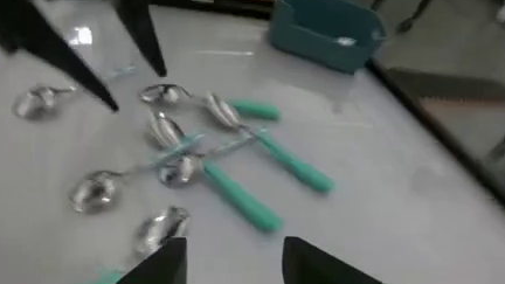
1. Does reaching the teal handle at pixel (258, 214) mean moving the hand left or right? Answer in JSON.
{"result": "right"}
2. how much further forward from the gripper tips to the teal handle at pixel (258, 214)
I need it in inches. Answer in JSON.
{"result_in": 10}
